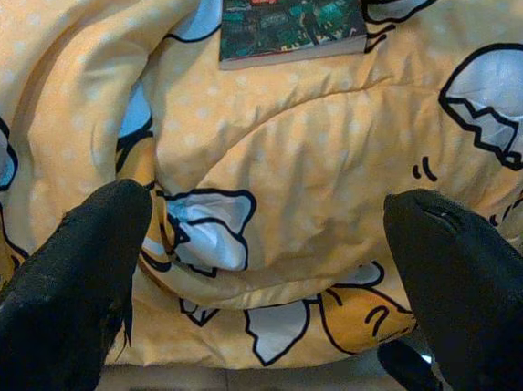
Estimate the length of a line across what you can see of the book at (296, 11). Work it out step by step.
Physical size ≈ 14.3 cm
Edge pixels: (223, 11), (360, 11)
Size in the image = 360 - 223 = 137 px
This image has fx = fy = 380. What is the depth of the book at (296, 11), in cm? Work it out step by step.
Depth = focal length × physical size / size in the image = 380 × 14.3 / 137 = 39.7 cm
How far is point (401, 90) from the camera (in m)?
0.339
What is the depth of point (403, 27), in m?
0.353
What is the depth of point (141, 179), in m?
0.321
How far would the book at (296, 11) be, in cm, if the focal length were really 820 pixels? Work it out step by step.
Depth = focal length × physical size / size in the image = 820 × 14.3 / 137 = 85.6 cm
